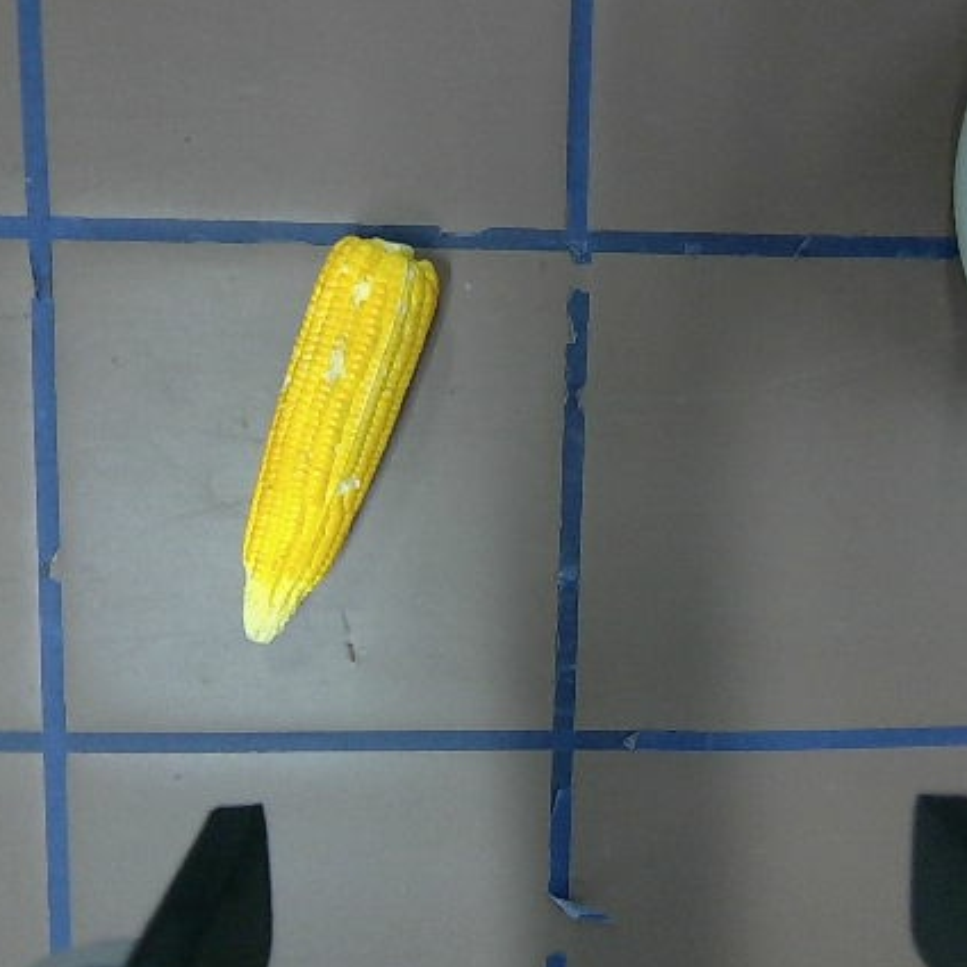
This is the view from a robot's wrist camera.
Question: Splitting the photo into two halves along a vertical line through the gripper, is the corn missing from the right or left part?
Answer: right

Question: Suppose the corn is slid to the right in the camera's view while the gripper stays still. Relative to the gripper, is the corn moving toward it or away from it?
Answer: toward it

